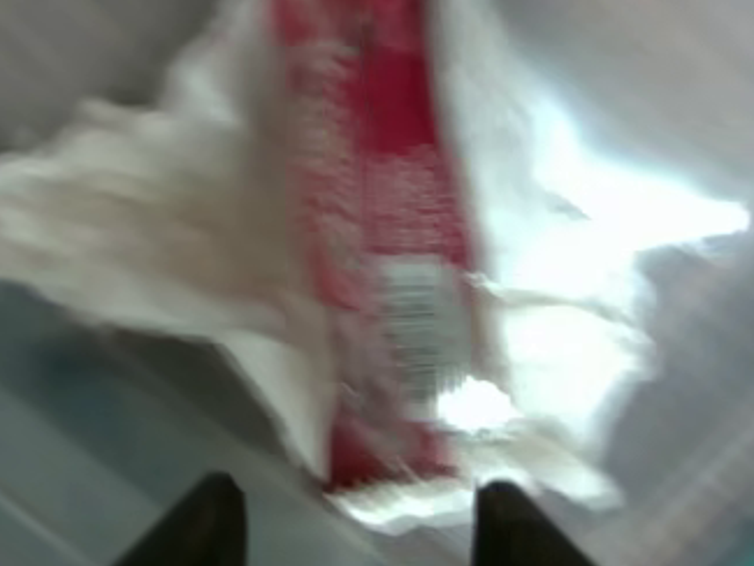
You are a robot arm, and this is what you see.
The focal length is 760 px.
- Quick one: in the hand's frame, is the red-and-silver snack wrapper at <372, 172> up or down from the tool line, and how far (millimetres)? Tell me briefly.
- The gripper should go 23 mm up.
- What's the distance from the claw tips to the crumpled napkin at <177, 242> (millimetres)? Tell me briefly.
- About 63 mm.
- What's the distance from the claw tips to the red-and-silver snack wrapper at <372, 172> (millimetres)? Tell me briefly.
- About 64 mm.
